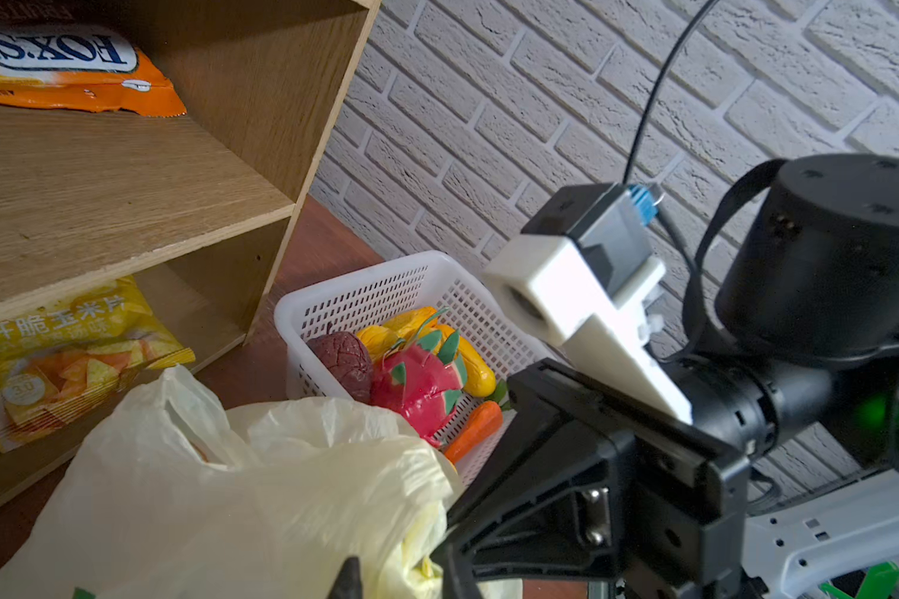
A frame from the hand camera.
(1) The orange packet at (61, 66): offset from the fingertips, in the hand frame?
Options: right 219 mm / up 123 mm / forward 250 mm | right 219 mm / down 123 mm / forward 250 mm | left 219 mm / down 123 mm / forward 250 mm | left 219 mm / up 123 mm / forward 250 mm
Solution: left 219 mm / up 123 mm / forward 250 mm
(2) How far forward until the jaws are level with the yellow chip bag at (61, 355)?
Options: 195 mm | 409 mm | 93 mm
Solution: 195 mm
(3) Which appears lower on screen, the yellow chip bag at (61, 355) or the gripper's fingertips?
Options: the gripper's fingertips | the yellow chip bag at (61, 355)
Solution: the gripper's fingertips
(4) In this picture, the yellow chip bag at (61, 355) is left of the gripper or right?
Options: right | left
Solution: left
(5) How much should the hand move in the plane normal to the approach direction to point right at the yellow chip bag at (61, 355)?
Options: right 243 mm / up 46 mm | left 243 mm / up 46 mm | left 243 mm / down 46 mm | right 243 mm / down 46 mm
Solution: left 243 mm / down 46 mm
